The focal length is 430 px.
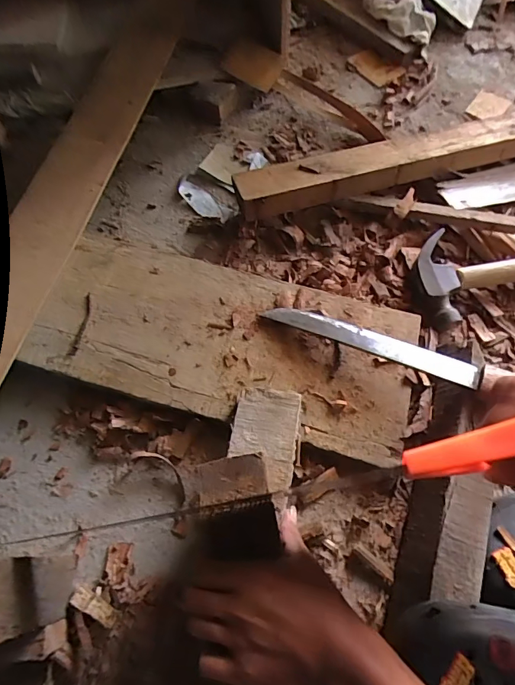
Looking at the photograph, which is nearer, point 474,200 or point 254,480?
point 254,480

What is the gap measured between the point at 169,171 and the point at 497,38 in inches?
25.92

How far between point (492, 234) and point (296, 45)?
50.3cm

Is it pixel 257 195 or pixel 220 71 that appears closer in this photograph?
pixel 257 195

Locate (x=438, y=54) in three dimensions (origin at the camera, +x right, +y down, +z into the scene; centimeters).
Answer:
(32.1, -51.1, 76.8)

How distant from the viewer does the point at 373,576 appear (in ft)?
1.42

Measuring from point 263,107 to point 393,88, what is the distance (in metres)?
0.22

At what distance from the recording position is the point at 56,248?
1.845 feet

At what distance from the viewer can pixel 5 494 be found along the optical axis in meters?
0.47

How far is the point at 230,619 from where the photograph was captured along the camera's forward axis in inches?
12.16

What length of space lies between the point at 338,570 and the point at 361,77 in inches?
30.62

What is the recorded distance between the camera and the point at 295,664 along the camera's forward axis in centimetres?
28.7

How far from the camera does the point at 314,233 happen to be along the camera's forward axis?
637mm

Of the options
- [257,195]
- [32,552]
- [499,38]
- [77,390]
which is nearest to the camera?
[32,552]

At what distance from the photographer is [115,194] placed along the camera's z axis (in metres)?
0.65

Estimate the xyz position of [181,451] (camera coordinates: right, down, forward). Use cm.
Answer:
(-8.5, 12.1, 48.2)

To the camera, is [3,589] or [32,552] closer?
[3,589]

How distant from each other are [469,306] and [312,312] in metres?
0.21

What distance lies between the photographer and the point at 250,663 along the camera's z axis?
11.66 inches

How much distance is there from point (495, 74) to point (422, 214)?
383mm

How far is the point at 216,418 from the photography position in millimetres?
476

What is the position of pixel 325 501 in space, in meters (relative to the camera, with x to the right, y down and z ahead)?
(0.073, 0.171, 0.465)

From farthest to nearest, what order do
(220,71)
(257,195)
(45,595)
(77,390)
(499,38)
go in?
(499,38) > (220,71) > (257,195) > (77,390) > (45,595)
